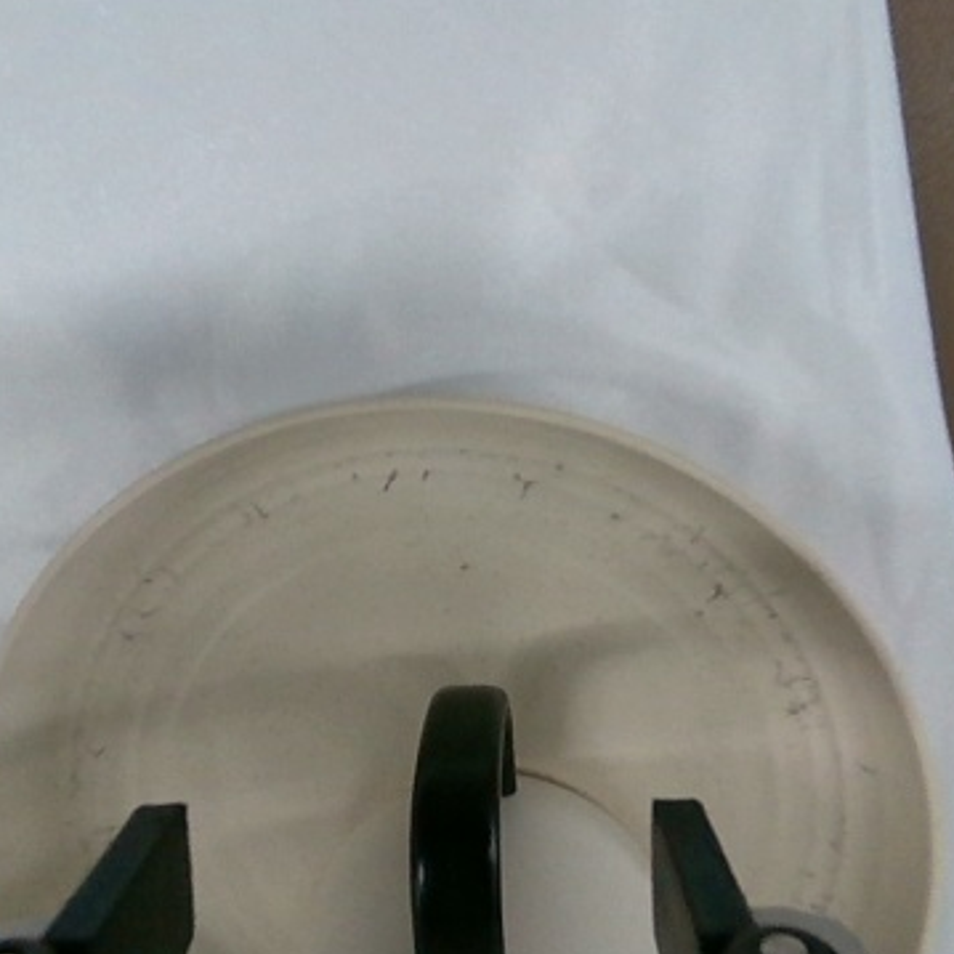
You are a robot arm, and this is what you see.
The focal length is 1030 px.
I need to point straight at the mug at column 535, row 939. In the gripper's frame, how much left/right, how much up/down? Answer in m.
right by 0.020, down by 0.031

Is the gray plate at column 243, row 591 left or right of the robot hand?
left

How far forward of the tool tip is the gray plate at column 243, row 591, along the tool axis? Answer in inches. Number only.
3.2

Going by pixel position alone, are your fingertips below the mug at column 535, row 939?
no

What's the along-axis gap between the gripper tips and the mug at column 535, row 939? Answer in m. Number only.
0.022

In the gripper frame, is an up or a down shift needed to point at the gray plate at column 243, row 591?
up

